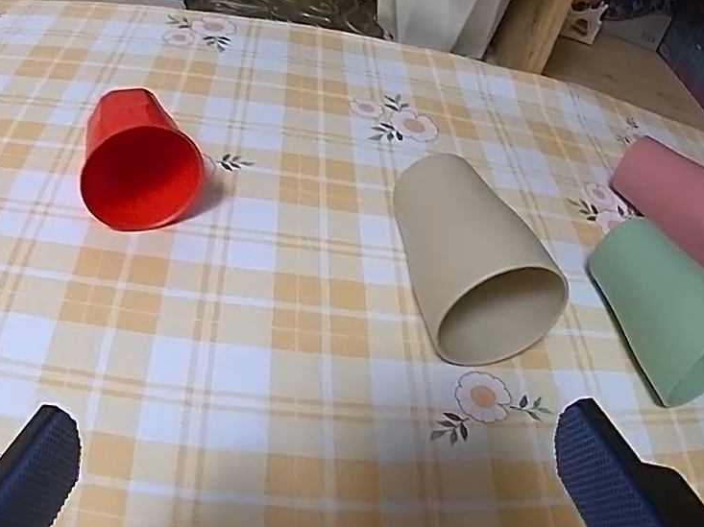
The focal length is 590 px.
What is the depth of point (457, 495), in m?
0.244
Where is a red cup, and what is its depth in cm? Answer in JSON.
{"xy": [144, 173], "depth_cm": 33.5}
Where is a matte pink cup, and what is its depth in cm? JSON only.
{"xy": [672, 190], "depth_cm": 38.4}
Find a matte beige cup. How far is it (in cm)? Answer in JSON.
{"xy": [470, 320], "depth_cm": 30.9}
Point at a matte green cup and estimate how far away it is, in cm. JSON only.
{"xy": [689, 333], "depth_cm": 26.6}
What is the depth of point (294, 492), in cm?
23.4
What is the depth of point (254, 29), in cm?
50.8
